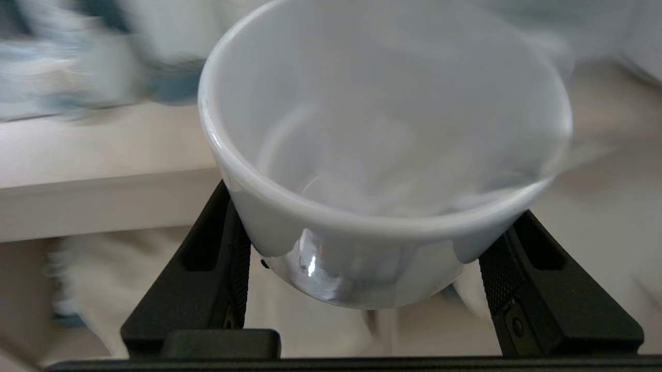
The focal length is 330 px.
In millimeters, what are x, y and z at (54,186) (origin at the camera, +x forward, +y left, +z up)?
(450, 377, -2)

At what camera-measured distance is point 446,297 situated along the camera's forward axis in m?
0.77

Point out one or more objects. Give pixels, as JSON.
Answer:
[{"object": "cup", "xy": [385, 154]}]

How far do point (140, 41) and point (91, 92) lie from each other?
0.467 feet

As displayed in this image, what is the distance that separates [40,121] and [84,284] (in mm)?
374

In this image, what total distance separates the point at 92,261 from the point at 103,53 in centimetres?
46.7

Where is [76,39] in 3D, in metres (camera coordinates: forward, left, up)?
(0.592, 0.456, 0.257)

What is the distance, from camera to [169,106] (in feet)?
2.00

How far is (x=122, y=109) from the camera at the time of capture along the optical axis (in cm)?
62.5

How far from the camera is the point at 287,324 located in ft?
2.40

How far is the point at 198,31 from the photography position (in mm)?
662

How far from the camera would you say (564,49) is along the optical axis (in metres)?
0.49

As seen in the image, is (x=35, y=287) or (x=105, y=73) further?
(x=35, y=287)

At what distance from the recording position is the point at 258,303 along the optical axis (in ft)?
2.38

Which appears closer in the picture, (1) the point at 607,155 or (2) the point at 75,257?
(1) the point at 607,155

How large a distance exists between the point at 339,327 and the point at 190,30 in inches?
26.84

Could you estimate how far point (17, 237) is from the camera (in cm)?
51.7

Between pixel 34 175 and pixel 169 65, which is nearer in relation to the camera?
pixel 34 175
